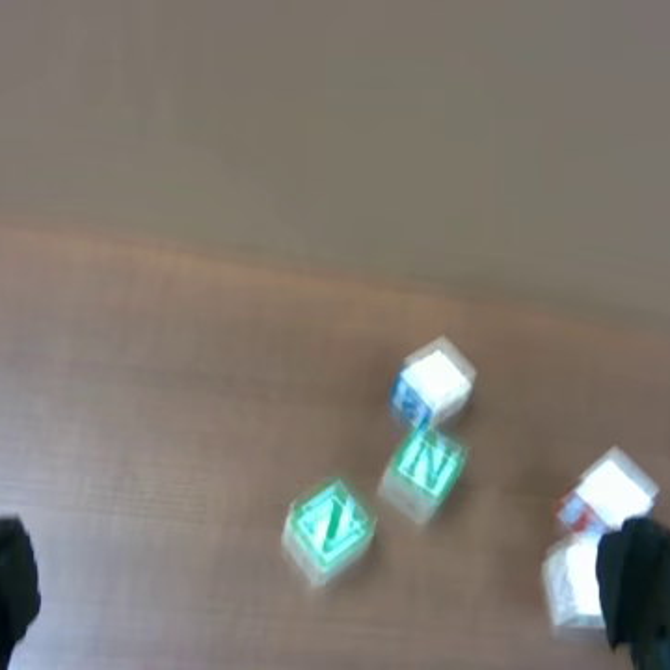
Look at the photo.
forward gap from the gripper tips along the tool axis to the green-faced cube at (332, 522):
13.8 centimetres
end effector lateral offset to the green-faced cube at (332, 522):
0.3 centimetres to the right
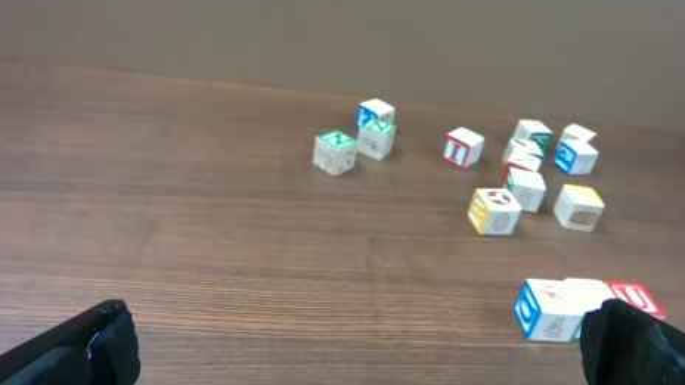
forward gap from the gripper tips along the tool axis to the green-faced cube at (334, 146):
33.4 centimetres
end effector lateral offset to the green-faced cube at (334, 146):
3.0 centimetres to the left
